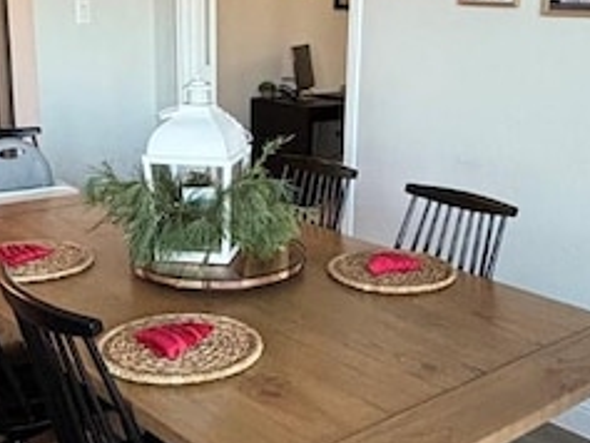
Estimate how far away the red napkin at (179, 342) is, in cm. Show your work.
Endpoints: (135, 342), (213, 330)
Physical size ≈ 16.2 cm
Apparent size = √((213 - 135)² + (342 - 330)²) = 79 px
Focal length ≈ 830 px
Depth = focal length · physical size / apparent size = 830 · 16.2 / 79 = 170.2 cm
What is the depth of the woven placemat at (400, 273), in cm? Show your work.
Endpoints: (327, 269), (457, 276)
Physical size ≈ 34.1 cm
Apparent size = √((457 - 327)² + (276 - 269)²) = 130 px
Depth = focal length · physical size / apparent size = 830 · 34.1 / 130 = 217.7 cm
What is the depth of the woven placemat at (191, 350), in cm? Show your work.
Endpoints: (100, 355), (264, 347)
Physical size ≈ 32.4 cm
Apparent size = √((264 - 100)² + (355 - 347)²) = 164 px
Depth = focal length · physical size / apparent size = 830 · 32.4 / 164 = 164.0 cm
